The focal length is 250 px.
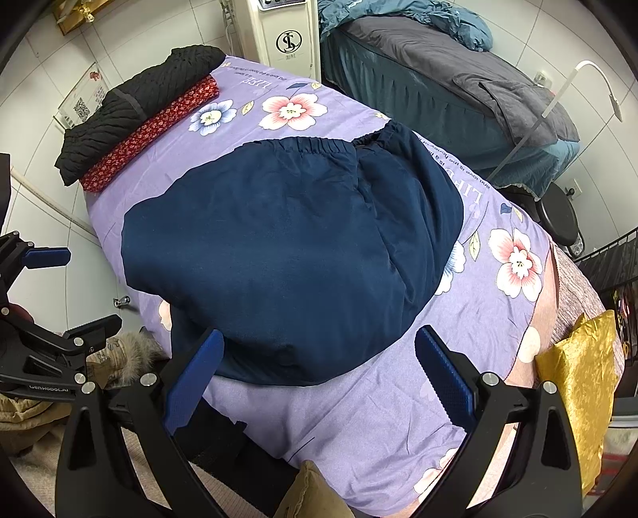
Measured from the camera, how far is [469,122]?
2.250 ft

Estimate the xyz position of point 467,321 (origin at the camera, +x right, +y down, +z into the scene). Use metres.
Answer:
(0.216, 0.087, 0.295)

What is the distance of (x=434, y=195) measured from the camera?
29.9 centimetres

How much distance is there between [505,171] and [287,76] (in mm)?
835

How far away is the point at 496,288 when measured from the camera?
0.306 m

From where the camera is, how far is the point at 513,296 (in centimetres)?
29.9

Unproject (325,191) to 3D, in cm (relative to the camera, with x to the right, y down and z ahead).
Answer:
(0.9, -7.0, 24.0)

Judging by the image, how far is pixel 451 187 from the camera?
12.12 inches

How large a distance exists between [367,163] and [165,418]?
34.5 centimetres

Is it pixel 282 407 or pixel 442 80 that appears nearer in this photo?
pixel 282 407

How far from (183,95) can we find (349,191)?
70.4 centimetres

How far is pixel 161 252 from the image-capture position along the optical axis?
0.492 ft

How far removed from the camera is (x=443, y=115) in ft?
2.602

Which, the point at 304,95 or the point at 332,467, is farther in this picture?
the point at 304,95

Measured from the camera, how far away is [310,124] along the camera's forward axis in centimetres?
50.5

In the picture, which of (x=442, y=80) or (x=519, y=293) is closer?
(x=519, y=293)

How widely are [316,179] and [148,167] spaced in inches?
22.28
